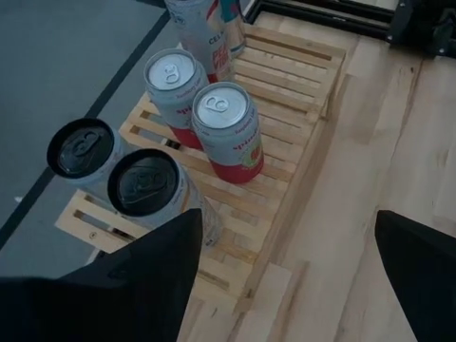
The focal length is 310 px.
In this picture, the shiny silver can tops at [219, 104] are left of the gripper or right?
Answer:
Left
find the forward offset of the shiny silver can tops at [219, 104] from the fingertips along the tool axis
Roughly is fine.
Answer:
20 centimetres
